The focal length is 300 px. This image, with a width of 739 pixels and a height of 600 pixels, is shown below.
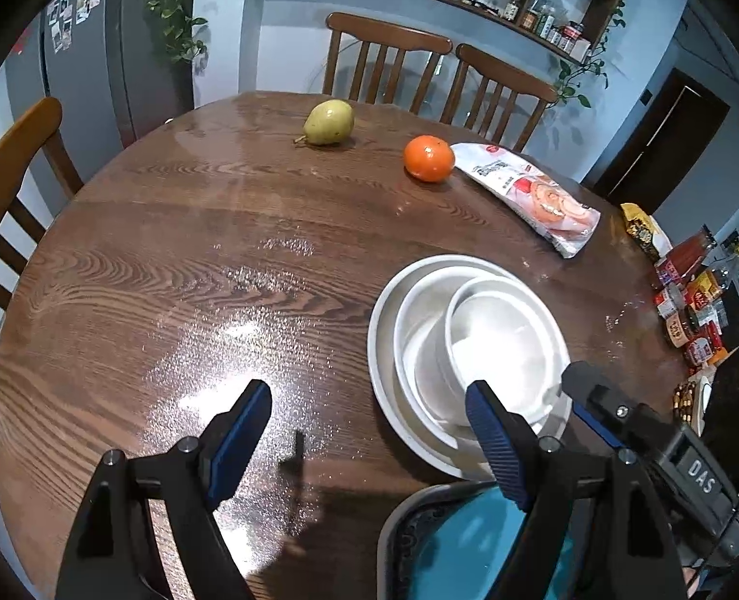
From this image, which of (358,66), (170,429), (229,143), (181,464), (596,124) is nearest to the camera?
(181,464)

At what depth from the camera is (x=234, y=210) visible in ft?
0.81

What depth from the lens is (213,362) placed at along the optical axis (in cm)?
17.5

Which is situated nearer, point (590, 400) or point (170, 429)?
point (590, 400)

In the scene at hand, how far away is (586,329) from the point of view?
0.885 feet

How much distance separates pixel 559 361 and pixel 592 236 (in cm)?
37.0

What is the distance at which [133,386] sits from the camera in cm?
15.0

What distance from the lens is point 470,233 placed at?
29.9 cm

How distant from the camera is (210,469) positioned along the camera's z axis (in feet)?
0.21

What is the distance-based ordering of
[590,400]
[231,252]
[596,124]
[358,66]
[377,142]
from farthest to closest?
[596,124] → [358,66] → [377,142] → [231,252] → [590,400]

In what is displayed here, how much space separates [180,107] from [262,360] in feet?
4.38

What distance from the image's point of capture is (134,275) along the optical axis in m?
0.19

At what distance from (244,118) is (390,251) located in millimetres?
313

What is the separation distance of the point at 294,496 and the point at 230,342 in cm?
10.9

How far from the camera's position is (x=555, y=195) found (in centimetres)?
30.3

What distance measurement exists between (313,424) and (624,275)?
1.712ft

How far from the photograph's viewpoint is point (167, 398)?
15.4cm

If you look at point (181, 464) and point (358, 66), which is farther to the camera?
point (358, 66)

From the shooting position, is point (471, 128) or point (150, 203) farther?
point (471, 128)

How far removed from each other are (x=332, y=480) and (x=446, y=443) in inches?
3.11

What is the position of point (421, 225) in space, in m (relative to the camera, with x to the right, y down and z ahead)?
(0.051, -0.074, 0.286)

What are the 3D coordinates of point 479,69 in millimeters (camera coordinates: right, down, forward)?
(393, -835, 774)

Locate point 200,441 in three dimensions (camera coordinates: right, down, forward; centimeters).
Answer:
(-5.2, 4.3, 7.2)
